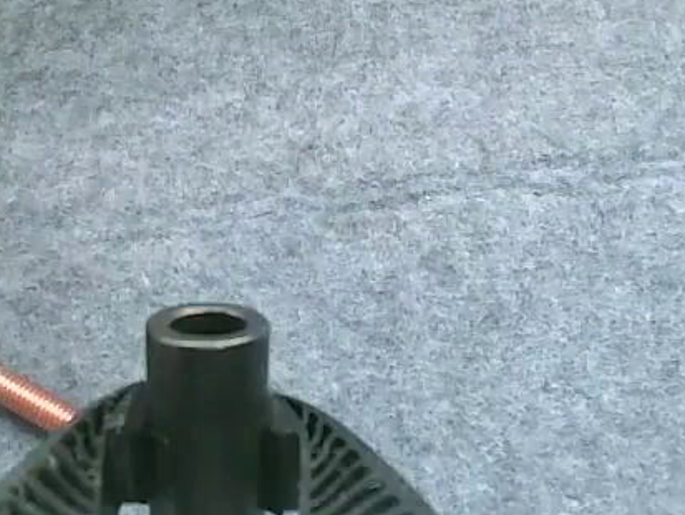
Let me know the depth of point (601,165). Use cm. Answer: Approx. 23.7 cm.
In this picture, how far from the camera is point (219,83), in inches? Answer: Approx. 9.4 in.
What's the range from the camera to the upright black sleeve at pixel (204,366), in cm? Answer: Approx. 10.6 cm.
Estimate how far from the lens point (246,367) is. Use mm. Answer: Approx. 109 mm.
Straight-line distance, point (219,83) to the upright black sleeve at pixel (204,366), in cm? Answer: Approx. 15.2 cm.
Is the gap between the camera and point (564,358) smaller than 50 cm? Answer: Yes.
